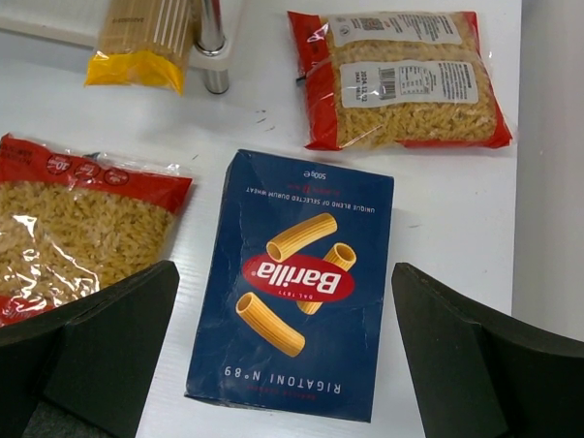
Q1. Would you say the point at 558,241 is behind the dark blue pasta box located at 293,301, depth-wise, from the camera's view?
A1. Yes

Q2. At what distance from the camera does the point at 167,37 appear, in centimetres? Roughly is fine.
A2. I'd estimate 31 centimetres.

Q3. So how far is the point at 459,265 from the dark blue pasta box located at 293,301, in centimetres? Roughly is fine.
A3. Around 20 centimetres, point to point.

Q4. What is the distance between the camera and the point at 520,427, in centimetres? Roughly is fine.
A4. It's about 6 centimetres away.

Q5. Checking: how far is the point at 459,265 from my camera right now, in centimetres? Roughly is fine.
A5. It's roughly 39 centimetres from the lens.

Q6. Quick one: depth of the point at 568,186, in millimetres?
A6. Approximately 431 millimetres.

